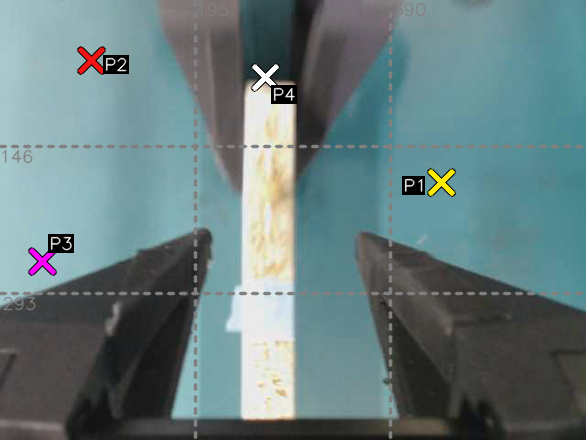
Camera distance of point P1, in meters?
0.269 m
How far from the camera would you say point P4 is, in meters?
0.268 m
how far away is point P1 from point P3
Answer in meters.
0.178 m
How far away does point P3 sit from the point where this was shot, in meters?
0.253 m
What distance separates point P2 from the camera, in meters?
0.259 m
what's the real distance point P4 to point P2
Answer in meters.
0.076 m
